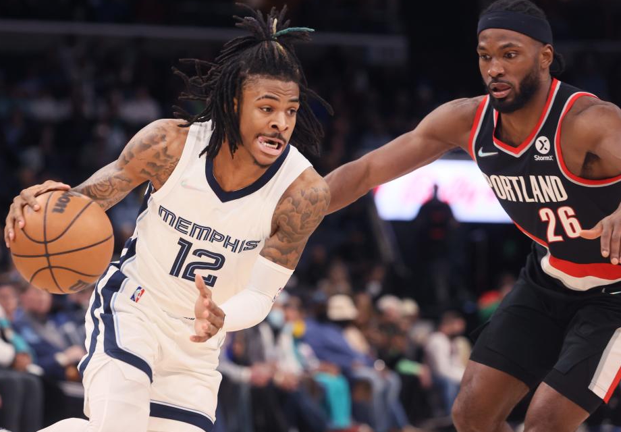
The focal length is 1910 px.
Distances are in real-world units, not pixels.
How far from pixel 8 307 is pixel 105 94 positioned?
12170mm

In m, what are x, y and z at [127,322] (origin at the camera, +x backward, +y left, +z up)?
(-8.59, 0.83, -0.48)

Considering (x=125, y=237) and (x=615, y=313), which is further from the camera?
(x=125, y=237)

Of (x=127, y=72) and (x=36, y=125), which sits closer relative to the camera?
(x=36, y=125)

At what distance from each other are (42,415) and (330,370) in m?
5.16

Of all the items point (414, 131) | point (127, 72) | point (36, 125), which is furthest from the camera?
point (127, 72)

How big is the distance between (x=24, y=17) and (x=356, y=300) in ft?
31.4

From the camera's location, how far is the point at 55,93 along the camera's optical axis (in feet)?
93.3

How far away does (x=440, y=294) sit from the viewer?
29594mm

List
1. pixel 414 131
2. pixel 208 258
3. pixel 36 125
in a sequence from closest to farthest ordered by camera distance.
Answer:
pixel 208 258 → pixel 414 131 → pixel 36 125

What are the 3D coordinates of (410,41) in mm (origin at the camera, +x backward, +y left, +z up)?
(-39382, -2058, 3606)

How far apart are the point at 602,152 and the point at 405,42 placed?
2931 cm

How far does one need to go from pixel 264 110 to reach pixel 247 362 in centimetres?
1143

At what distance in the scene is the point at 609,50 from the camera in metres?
39.1

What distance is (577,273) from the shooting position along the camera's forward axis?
30.7ft

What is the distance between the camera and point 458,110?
395 inches

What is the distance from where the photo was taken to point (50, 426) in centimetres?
837

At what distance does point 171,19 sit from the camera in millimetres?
33159

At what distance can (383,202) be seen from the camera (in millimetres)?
31845

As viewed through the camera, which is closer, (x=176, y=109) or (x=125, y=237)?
(x=176, y=109)

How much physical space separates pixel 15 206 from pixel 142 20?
2435cm

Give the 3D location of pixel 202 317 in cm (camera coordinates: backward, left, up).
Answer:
(-762, 43, -41)

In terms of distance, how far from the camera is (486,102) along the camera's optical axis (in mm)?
9869
